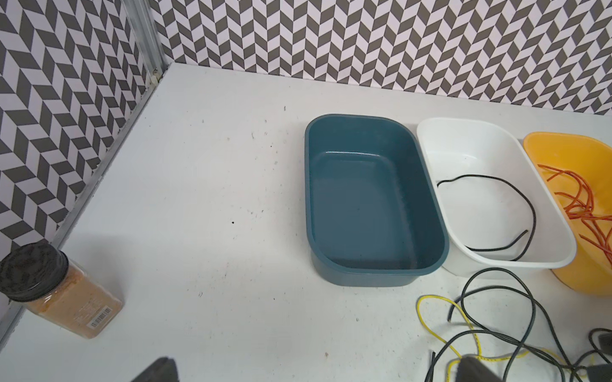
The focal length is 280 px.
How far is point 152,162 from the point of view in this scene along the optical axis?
446 mm

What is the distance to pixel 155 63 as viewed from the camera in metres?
0.620

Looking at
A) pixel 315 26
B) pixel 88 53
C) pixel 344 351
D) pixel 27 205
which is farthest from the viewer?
pixel 315 26

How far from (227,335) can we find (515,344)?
1.078 ft

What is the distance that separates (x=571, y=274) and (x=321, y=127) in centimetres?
38.4

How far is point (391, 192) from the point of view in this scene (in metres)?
0.441

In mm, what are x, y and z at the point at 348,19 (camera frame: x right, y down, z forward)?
(82, -303, 556)

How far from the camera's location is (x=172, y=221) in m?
0.383

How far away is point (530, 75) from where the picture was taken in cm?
61.6

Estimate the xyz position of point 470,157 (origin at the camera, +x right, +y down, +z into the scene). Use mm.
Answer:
(294, -55, 509)

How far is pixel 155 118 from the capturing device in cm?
51.4

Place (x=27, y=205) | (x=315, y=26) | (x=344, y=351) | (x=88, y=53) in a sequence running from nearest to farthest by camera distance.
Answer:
(x=344, y=351) < (x=27, y=205) < (x=88, y=53) < (x=315, y=26)

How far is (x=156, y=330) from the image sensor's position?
0.976 ft

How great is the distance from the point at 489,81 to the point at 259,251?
1.986ft

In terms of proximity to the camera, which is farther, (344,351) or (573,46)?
(573,46)

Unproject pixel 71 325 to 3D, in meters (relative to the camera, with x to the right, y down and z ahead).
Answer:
(-0.218, 0.118, 0.257)

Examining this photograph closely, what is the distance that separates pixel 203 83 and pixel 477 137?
0.527m

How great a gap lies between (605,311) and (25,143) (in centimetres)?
77.8

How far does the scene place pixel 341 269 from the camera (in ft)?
0.990

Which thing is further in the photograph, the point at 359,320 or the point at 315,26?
the point at 315,26

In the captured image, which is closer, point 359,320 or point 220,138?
point 359,320

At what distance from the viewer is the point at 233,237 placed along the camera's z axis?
1.231ft

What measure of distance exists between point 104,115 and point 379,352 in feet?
1.818
